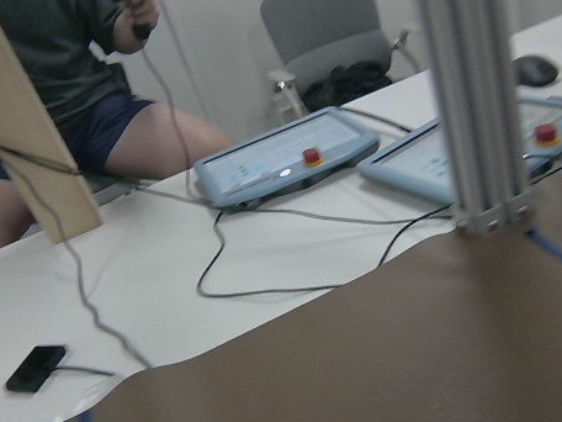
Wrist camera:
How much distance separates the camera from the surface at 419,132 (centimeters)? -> roughly 89.8 cm
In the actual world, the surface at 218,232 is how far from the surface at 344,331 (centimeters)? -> roughly 44.9 cm
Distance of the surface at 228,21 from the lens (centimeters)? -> roughly 225.1 cm
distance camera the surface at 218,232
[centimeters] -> roughly 86.8 cm
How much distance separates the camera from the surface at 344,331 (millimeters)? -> roughly 448 mm
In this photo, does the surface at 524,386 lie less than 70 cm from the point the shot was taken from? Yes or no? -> yes
